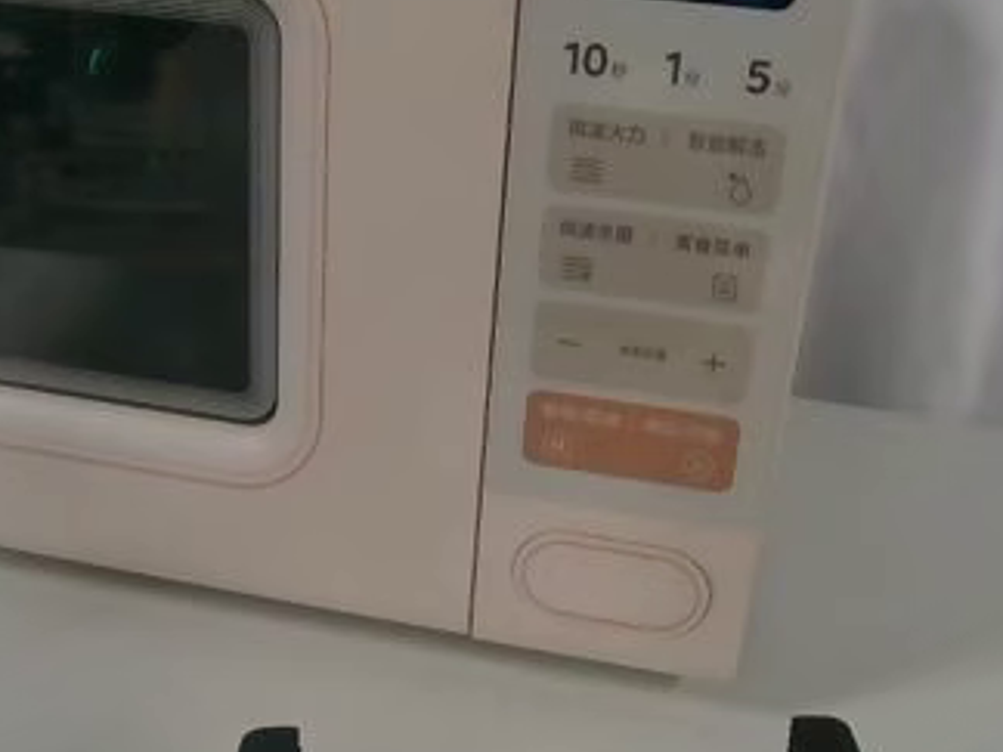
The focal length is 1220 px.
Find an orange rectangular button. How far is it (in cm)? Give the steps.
Location: (574, 431)
Edges: (524, 424), (735, 456)
Size in the image = sqrt((735 - 524)^2 + (456 - 424)^2) = 213 px
True size ≈ 5.9 cm
Distance from the camera = focal length * true size / size in the image = 1220 * 5.9 / 213 = 33.8 cm
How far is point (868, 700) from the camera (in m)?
0.380
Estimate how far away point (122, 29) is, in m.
0.330
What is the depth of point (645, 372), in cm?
32.9
